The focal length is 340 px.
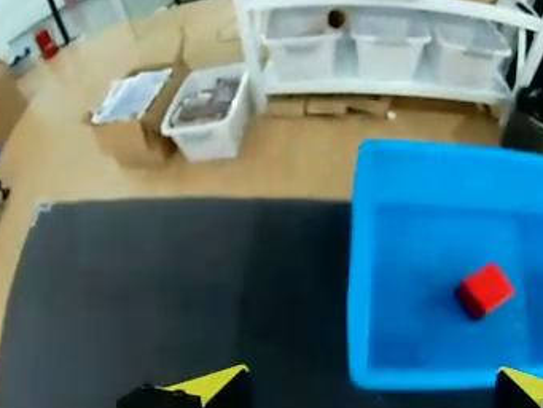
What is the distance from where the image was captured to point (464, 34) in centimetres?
110.2

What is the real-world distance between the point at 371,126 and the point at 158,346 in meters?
1.268

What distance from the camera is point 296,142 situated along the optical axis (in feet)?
4.456

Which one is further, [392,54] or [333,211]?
[392,54]

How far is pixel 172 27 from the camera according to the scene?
228.0 centimetres

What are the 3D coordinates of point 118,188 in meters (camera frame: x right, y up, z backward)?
(-0.716, 0.088, -1.444)

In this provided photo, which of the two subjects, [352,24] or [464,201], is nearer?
[464,201]

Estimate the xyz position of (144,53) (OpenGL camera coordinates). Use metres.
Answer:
(-0.968, 1.057, -2.109)

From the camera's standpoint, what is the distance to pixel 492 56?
101.0 centimetres

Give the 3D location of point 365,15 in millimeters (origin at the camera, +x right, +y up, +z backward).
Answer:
(319, 780, -1181)

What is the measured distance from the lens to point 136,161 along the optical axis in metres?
1.455

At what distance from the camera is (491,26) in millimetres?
1072

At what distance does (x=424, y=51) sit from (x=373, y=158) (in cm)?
129.5

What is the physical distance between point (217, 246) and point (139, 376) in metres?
0.133

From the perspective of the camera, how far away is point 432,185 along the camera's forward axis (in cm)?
24.7

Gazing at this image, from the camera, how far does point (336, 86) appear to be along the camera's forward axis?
131.2 centimetres

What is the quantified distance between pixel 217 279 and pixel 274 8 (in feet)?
4.454

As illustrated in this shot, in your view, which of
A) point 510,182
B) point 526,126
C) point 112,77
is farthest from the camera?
point 112,77

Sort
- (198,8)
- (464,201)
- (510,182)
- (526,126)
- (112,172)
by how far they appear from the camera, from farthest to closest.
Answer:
1. (198,8)
2. (112,172)
3. (526,126)
4. (464,201)
5. (510,182)

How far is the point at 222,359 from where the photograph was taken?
0.780 feet

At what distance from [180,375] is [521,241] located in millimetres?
311

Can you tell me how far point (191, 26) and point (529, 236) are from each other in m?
2.602
